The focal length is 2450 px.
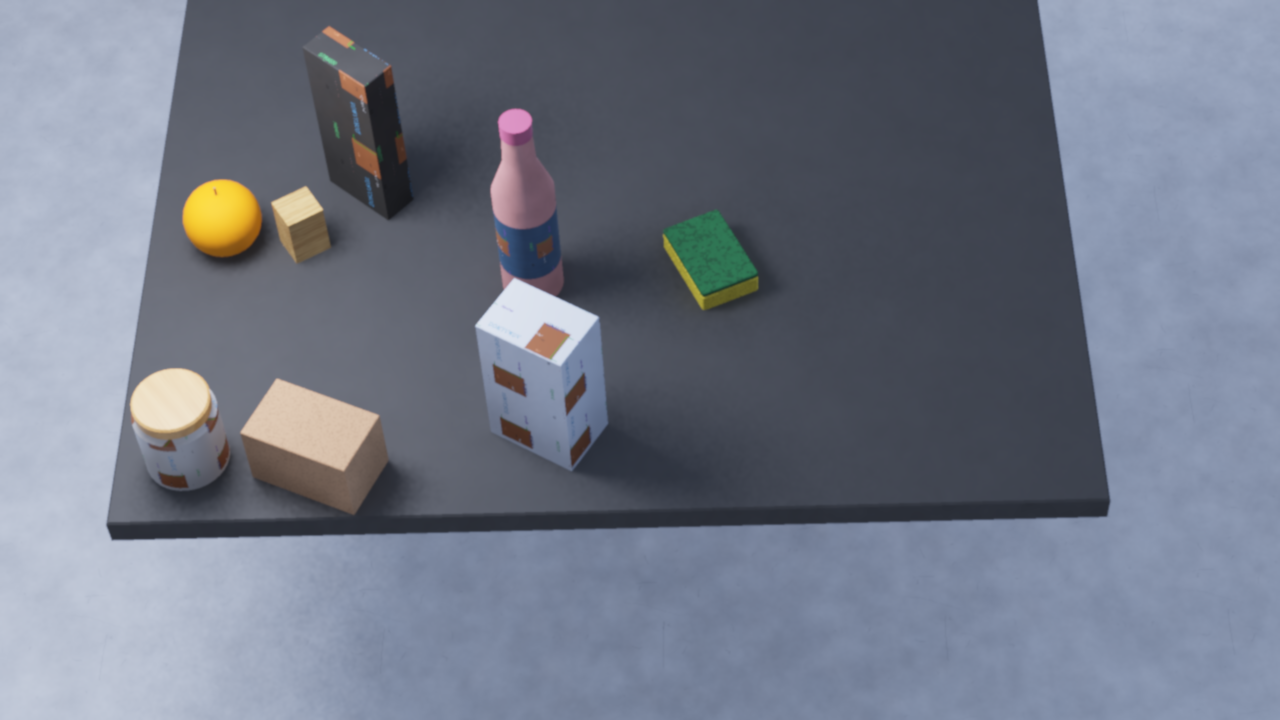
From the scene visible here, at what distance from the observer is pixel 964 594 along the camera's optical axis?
295.3 centimetres

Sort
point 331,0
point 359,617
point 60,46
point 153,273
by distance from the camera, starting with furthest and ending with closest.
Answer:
1. point 60,46
2. point 359,617
3. point 331,0
4. point 153,273

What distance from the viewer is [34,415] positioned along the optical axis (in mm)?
3170

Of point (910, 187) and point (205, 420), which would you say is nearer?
point (205, 420)

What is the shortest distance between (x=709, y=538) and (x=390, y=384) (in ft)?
2.514

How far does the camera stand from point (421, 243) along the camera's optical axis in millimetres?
2456

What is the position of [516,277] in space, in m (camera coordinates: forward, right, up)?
(2.373, -0.119, 0.080)

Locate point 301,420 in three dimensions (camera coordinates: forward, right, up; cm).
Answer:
(223.8, -30.9, -5.5)

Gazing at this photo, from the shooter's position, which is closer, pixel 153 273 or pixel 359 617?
pixel 153 273

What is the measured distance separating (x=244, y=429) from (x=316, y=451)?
2.87 inches

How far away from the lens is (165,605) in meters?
2.986

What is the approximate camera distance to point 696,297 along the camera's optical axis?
2.393 meters

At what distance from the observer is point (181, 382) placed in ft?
7.347

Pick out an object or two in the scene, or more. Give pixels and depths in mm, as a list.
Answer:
- block (301, 225): 2410 mm
- box (543, 373): 2177 mm

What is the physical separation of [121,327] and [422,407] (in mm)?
1044

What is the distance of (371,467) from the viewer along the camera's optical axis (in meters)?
2.261

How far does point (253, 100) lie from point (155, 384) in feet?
1.498

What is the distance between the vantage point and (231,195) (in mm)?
2412
